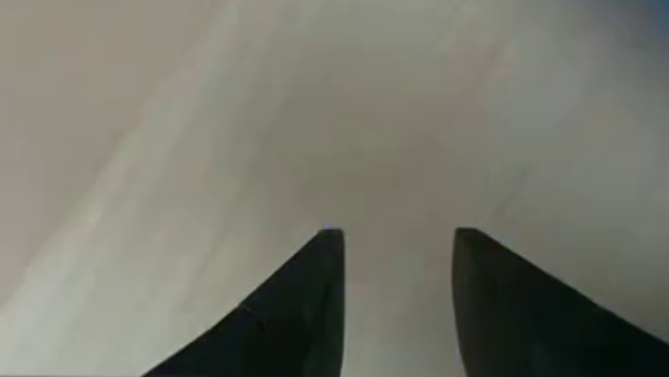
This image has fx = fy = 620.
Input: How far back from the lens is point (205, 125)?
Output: Close to 117 millimeters.
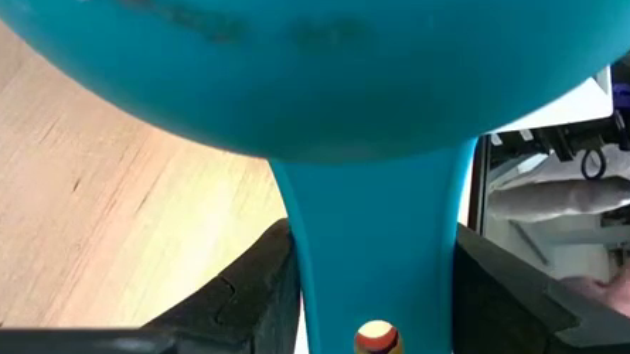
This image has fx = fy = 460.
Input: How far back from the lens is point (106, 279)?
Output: Close to 161 millimeters.
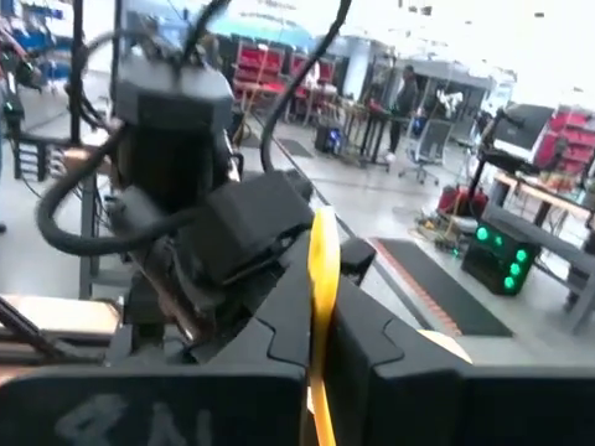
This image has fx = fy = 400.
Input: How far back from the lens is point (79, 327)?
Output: Close to 709 millimeters.
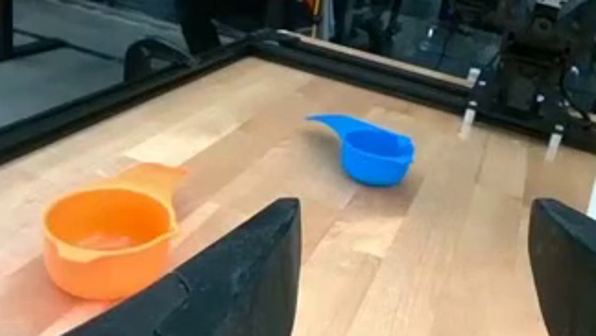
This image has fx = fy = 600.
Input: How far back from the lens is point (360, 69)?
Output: Close to 820 millimeters.
